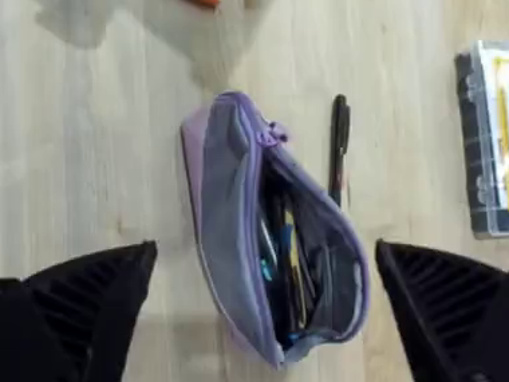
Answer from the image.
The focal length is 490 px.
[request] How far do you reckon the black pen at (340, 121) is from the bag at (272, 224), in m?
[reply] 0.131 metres.
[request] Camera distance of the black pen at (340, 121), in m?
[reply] 0.462 metres.
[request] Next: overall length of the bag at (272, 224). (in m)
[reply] 0.210 metres.
